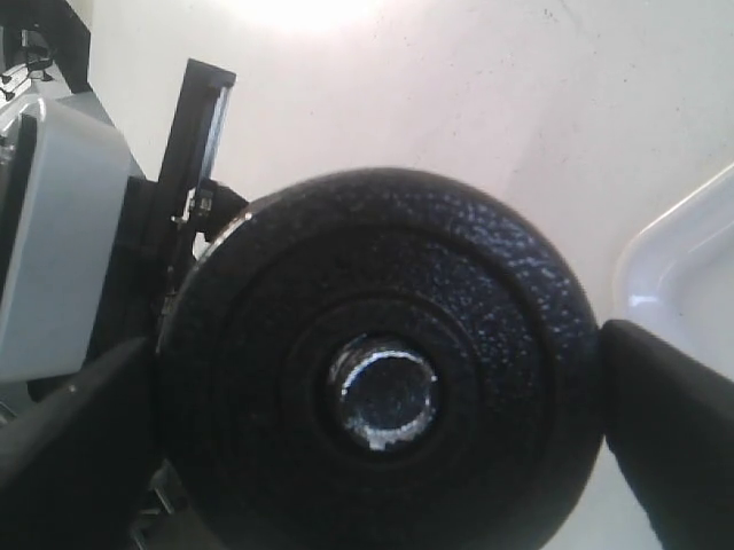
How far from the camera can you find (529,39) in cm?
26.8

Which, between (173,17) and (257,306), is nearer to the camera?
(257,306)

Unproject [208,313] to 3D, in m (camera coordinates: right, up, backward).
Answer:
(-0.027, -0.011, -0.097)

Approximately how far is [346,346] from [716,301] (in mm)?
170

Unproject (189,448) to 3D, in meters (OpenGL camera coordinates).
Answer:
(-0.030, -0.034, -0.099)

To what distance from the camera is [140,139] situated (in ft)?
2.39

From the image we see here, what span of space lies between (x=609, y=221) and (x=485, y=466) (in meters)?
0.17

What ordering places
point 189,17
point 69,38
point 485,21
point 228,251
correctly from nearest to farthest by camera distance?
1. point 228,251
2. point 485,21
3. point 189,17
4. point 69,38

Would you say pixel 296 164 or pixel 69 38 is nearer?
pixel 296 164

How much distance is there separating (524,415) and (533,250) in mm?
29

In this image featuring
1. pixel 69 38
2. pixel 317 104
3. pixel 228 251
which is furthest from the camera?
pixel 69 38

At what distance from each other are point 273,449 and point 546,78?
0.22m

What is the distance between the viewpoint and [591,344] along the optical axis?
10.1 centimetres

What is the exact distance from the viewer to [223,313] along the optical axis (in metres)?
0.10

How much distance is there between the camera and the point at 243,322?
3.83 inches

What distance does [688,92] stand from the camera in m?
0.21

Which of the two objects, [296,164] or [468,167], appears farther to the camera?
[296,164]

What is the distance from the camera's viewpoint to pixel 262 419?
0.322 feet

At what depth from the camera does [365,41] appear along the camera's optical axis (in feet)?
1.20

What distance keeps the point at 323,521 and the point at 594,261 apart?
184 mm

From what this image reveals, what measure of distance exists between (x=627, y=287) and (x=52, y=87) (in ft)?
5.13

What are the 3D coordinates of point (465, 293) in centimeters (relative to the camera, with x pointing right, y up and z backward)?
(1.7, -0.7, -9.9)

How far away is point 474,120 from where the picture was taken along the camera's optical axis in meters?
0.29
